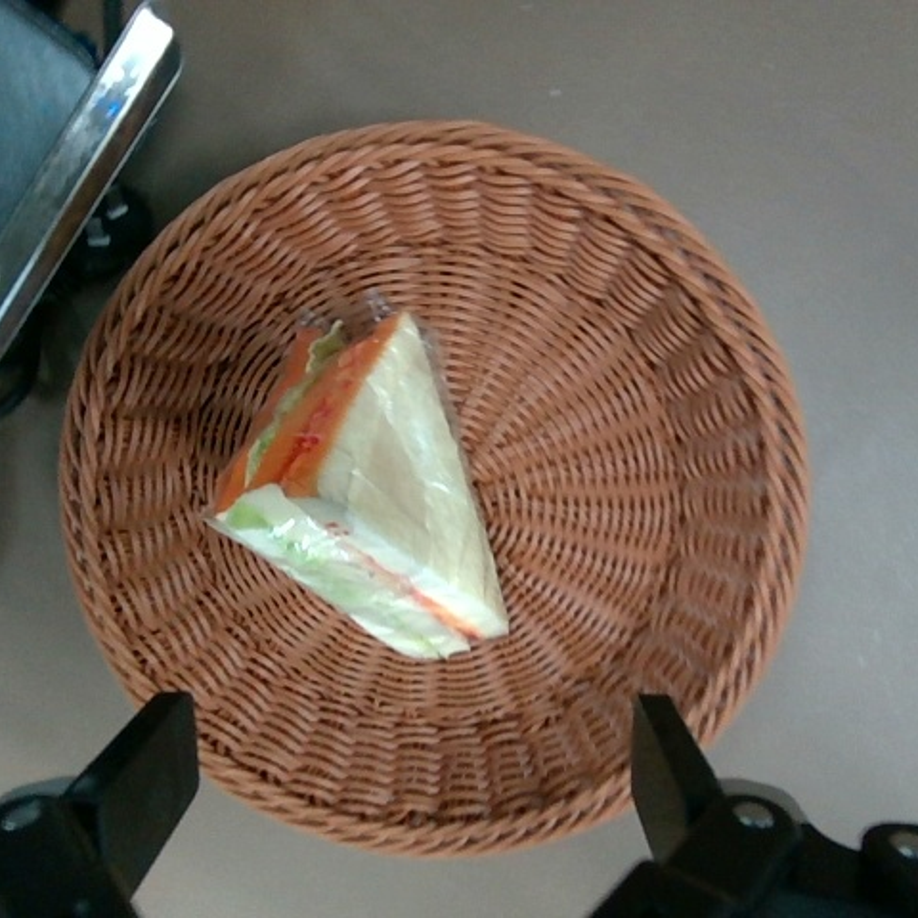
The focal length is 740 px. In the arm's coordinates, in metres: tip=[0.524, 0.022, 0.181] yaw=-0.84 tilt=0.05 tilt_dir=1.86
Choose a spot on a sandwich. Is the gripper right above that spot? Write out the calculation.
Sandwich: pixel (366, 488)
Spot straight below the gripper: (453, 573)
Gap right in the image ≈ -0.024 m
Gap up in the image ≈ 0.038 m
Image right, in the arm's axes = (cos(yaw), sin(yaw)) = (cos(-0.84), sin(-0.84)) = (0.667, -0.745)
Image up, in the arm's axes = (-sin(yaw), cos(yaw)) = (0.745, 0.667)
Move = gap right × image right + gap up × image up = -0.024 × (0.667, -0.745) + 0.038 × (0.745, 0.667) = (0.012, 0.043) m
Goal = tip + move = (0.524, 0.022) + (0.012, 0.043) = (0.536, 0.065) m
Length of the move = √(0.012² + 0.043²) = 0.045 m
Lined up (within 0.02 m)? 0.045 ≥ 0.02, so no
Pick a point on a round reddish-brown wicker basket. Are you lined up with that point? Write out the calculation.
Round reddish-brown wicker basket: pixel (662, 381)
Spot straight below the gripper: (453, 573)
Gap right in the image ≈ 0.085 m
Gap up in the image ≈ 0.066 m
Image right, in the arm's axes = (cos(yaw), sin(yaw)) = (cos(-0.84), sin(-0.84)) = (0.667, -0.745)
Image up, in the arm's axes = (-sin(yaw), cos(yaw)) = (0.745, 0.667)
Move = gap right × image right + gap up × image up = 0.085 × (0.667, -0.745) + 0.066 × (0.745, 0.667) = (0.106, -0.019) m
Goal = tip + move = (0.524, 0.022) + (0.106, -0.019) = (0.630, 0.003) m
Length of the move = √(0.106² + (-0.019)²) = 0.108 m
Lined up (within 0.02 m)? 0.108 ≥ 0.02, so no
